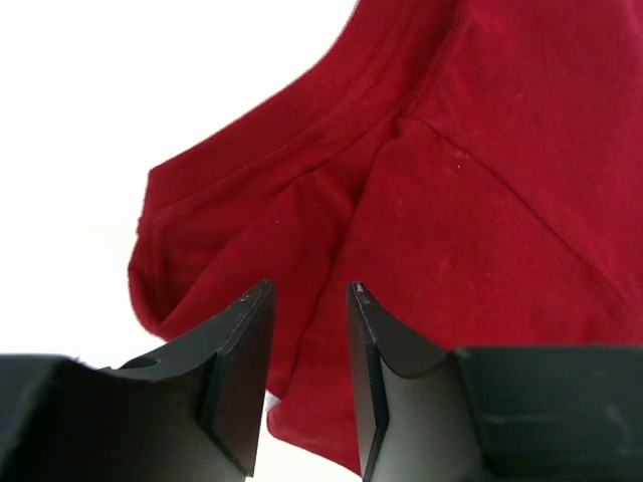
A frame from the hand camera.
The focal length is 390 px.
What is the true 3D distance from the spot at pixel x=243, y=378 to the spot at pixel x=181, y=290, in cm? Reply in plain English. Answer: I'd say 10.4 centimeters.
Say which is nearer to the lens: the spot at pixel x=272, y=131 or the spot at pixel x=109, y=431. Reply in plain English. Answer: The spot at pixel x=109, y=431, I think.
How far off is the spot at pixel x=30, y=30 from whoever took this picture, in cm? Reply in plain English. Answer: Somewhere near 16.2 centimeters.
